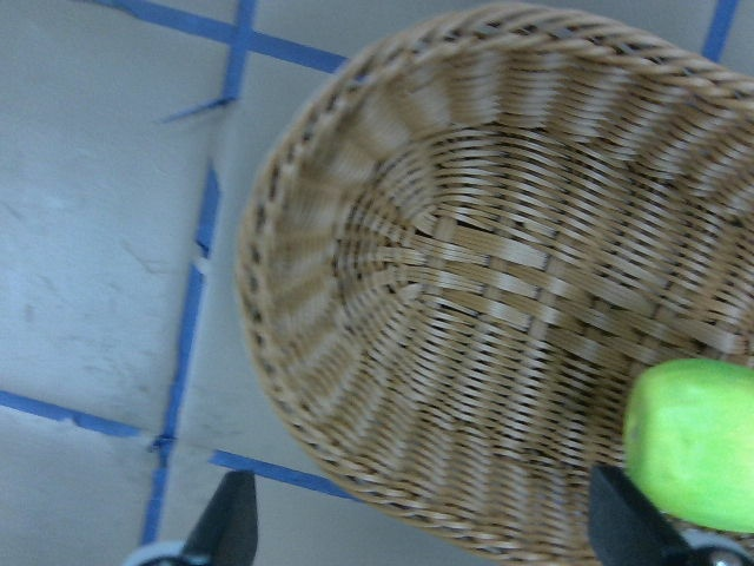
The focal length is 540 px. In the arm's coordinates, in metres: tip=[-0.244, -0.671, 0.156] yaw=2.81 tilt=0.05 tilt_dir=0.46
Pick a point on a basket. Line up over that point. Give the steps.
Basket: at (389, 295)
Where the gripper would land: (411, 353)
Offset right in the image ≈ -0.011 m
Offset up in the image ≈ 0.033 m
Image right, in the arm's axes = (cos(yaw), sin(yaw)) = (cos(2.81), sin(2.81)) = (-0.946, 0.326)
Image up, in the arm's axes = (-sin(yaw), cos(yaw)) = (-0.326, -0.946)
Move = offset right * image right + offset up * image up = -0.011 * (-0.946, 0.326) + 0.033 * (-0.326, -0.946) = (0.000, -0.035) m
New position = tip + move = (-0.244, -0.671) + (0.000, -0.035) = (-0.244, -0.706) m
Length of the move = sqrt(0.000^2 + (-0.035)^2) = 0.035 m
Lined up already (within 0.02 m)? 0.035 >= 0.02, so no
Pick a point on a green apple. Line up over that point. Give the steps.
Green apple: at (695, 441)
Where the gripper would land: (411, 353)
Offset right in the image ≈ 0.129 m
Offset up in the image ≈ -0.027 m
Image right, in the arm's axes = (cos(yaw), sin(yaw)) = (cos(2.81), sin(2.81)) = (-0.946, 0.326)
Image up, in the arm's axes = (-sin(yaw), cos(yaw)) = (-0.326, -0.946)
Move = offset right * image right + offset up * image up = 0.129 * (-0.946, 0.326) + (-0.027) * (-0.326, -0.946) = (-0.113, 0.068) m
New position = tip + move = (-0.244, -0.671) + (-0.113, 0.068) = (-0.357, -0.603) m
Length of the move = sqrt((-0.113)^2 + 0.068^2) = 0.132 m
Lined up already (within 0.02 m)? 0.132 >= 0.02, so no
